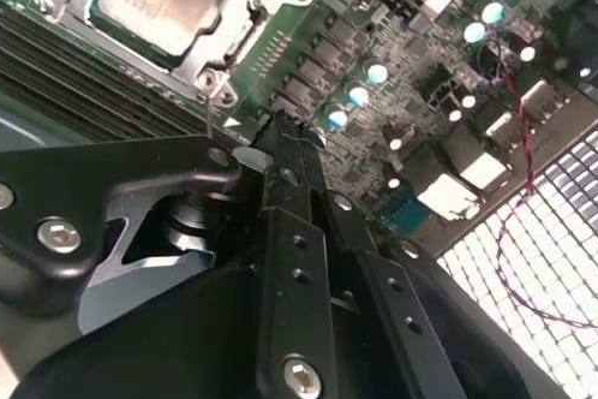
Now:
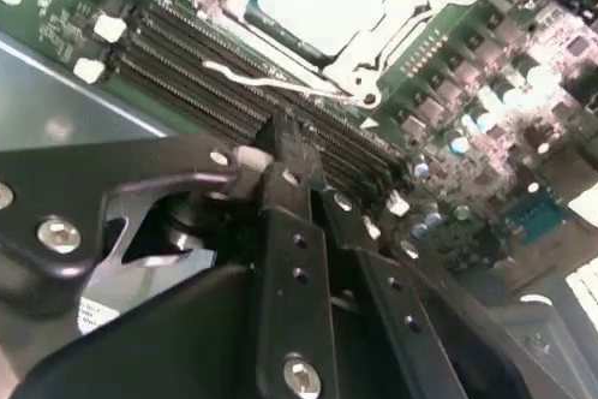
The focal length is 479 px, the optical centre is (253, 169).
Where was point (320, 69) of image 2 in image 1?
[169, 69]
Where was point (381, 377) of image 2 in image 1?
on the gripper
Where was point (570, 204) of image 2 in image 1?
[422, 199]
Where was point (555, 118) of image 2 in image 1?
[409, 115]
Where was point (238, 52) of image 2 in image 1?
[94, 54]
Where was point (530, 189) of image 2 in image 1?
[390, 185]
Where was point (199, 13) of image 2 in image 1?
[48, 17]
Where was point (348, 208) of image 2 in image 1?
on the gripper
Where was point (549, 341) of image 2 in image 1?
hidden
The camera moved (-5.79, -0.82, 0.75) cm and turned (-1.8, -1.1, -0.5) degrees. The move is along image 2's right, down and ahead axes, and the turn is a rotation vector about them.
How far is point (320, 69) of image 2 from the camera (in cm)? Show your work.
Match in image 1: (169, 69)
Lens distortion: small
Corrected for the turn = (169, 69) rotated by (1.8, 1.1, 0.5) degrees = (179, 53)
Parallax in x = 179 - 320 = -141 px
Pixels from centre = 179 - 253 = -74 px
Depth = (focal length * move right - pixels from centre * move ahead) / parallax = (479 * (-5.79) - (-74) * 0.75) / (-141) = (-2773.41 - (-55.5)) / (-141) = -2717.91 / (-141) = 19.3 cm
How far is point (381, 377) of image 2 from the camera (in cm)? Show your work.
Match in image 1: it moves with the camera, so can't triangulate
Estimated depth ~ 7.6 cm
